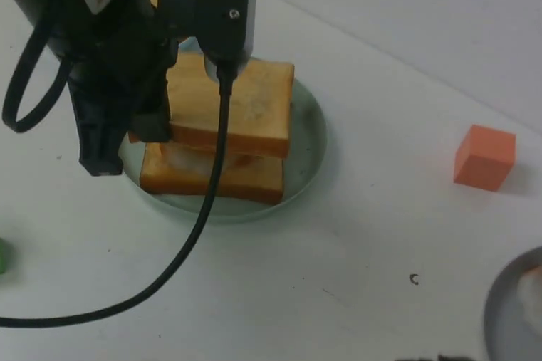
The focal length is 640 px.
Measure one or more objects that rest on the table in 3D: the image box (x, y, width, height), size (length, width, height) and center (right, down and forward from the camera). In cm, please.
- orange cube: [454, 125, 62, 67]; [3.7, 3.4, 3.7]; [17.0, -1.4, 57.1] cm

